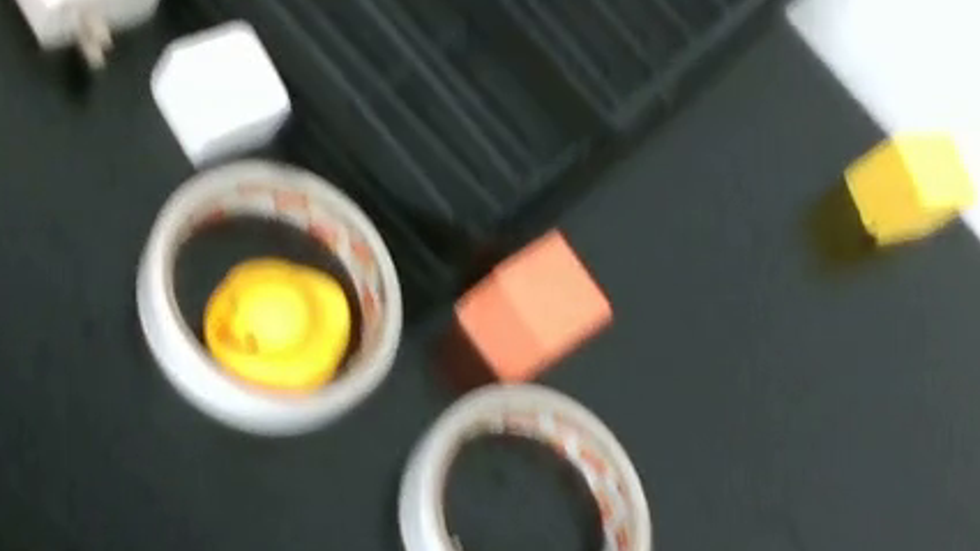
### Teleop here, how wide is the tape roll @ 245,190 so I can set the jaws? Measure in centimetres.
9.6

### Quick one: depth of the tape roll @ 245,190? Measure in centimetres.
50.7

